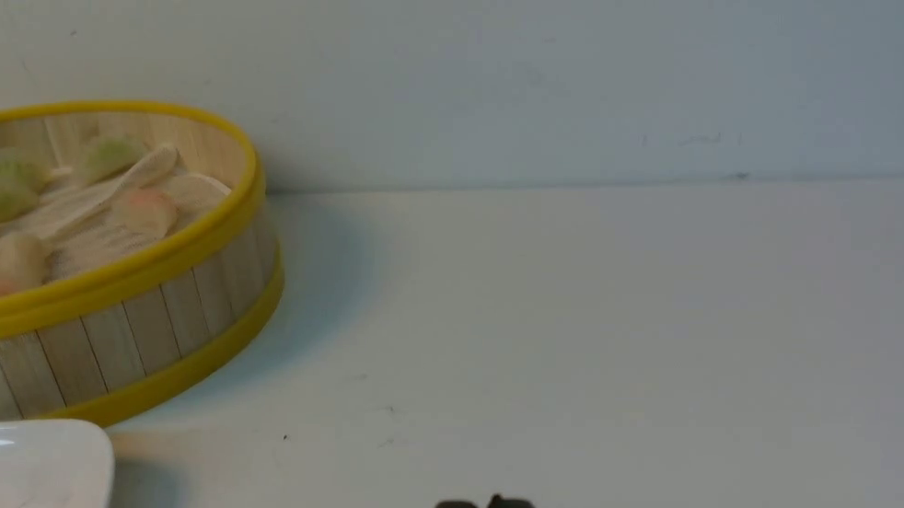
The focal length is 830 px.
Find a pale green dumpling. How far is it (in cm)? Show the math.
Location: (112, 153)
Edges: (73, 169), (140, 140)
Size in pixels = √((140 - 73)² + (169 - 140)²) = 73 px
Real size ≈ 4.7 cm
Depth = focal length × real size / size in pixels = 830 × 4.7 / 73 = 53.4 cm
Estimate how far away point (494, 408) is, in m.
0.38
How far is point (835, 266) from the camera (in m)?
0.47
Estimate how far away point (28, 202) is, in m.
0.52
